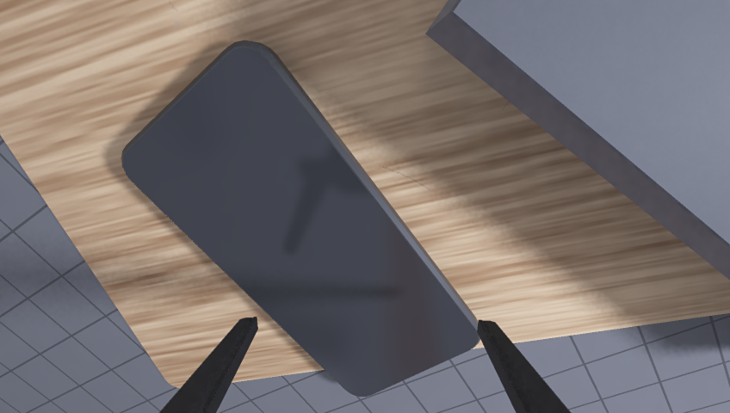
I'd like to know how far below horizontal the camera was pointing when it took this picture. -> 67°.
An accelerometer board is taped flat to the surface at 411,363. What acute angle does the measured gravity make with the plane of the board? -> 90°.
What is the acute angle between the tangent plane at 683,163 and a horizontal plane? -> 0°.
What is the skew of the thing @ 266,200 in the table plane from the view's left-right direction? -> 53°.
